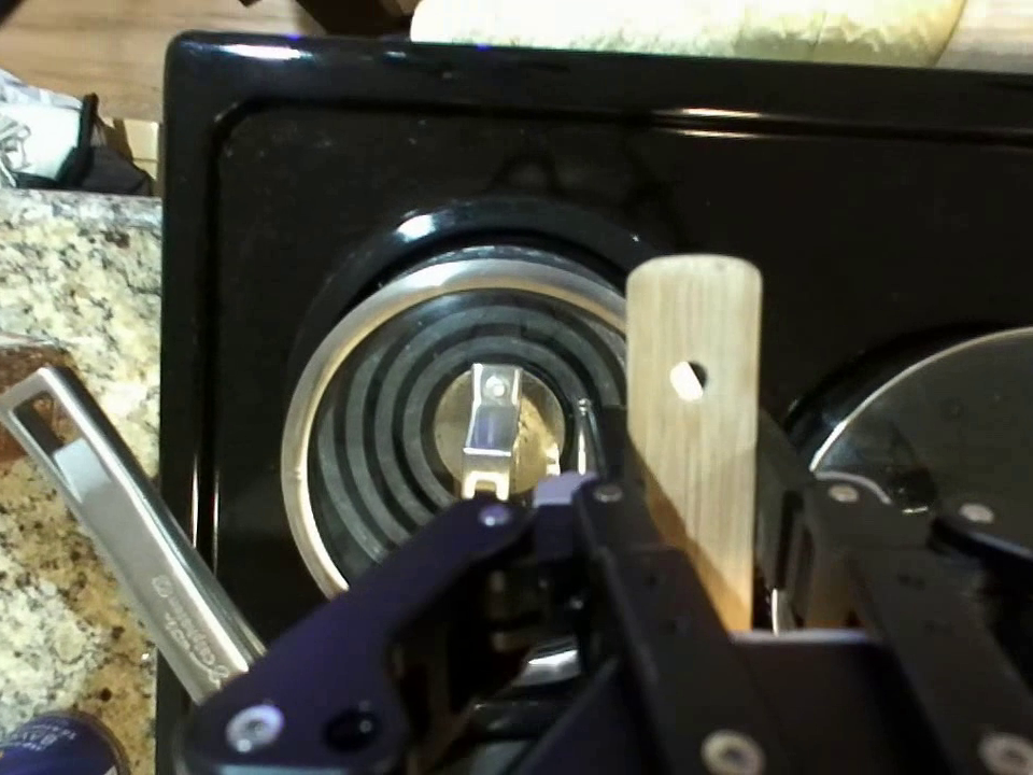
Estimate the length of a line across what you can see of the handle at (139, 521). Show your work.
Real size ≈ 2.2 cm
Opposite edges: (99, 549), (164, 505)
Size in pixels = √((164 - 99)² + (549 - 505)²) = 78 px
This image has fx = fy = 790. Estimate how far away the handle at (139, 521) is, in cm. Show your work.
Distance from the camera = focal length · real size / size in pixels = 790 · 2.2 / 78 = 22.3 cm
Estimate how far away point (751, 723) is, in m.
0.074
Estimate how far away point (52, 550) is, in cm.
40.2
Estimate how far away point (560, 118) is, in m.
0.316
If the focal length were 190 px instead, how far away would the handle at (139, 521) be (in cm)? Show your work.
Distance from the camera = focal length · real size / size in pixels = 190 · 2.2 / 78 = 5.4 cm
